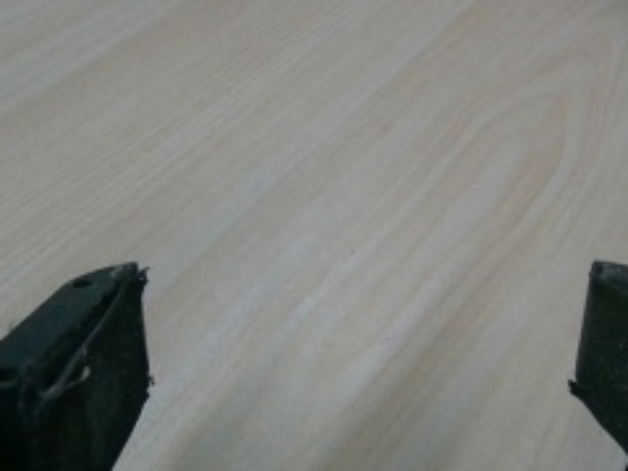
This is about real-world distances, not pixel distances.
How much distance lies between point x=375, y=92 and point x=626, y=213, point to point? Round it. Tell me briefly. Around 3 inches.
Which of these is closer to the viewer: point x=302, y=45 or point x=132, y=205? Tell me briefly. Going with point x=132, y=205.
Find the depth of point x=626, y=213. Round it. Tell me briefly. 6 inches from the camera.
